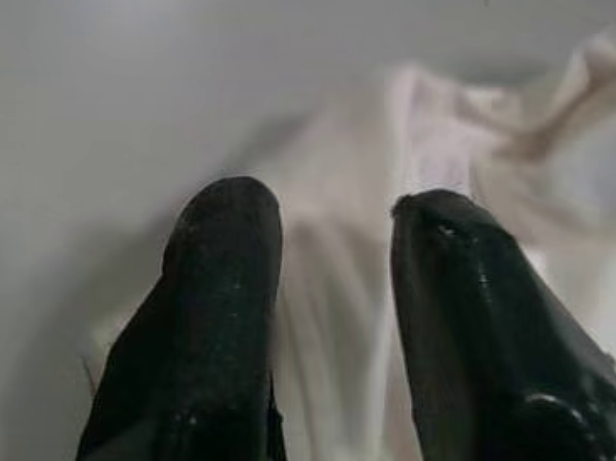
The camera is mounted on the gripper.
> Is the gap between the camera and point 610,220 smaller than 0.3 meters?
yes
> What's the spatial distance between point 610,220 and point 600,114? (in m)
0.032
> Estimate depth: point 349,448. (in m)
0.104
